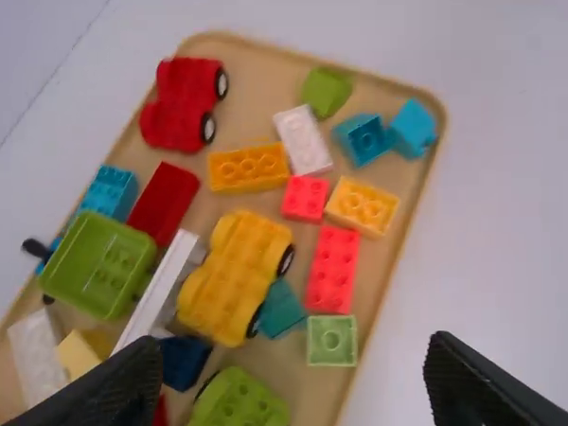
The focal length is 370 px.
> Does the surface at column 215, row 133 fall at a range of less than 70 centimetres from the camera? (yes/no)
yes
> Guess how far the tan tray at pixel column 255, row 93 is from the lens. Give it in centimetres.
35 centimetres
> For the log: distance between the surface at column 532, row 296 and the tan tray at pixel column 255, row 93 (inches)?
11 inches
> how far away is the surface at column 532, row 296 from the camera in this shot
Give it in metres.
0.26 metres
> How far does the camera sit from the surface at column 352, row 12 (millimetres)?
377 millimetres
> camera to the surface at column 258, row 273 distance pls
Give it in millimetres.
272 millimetres
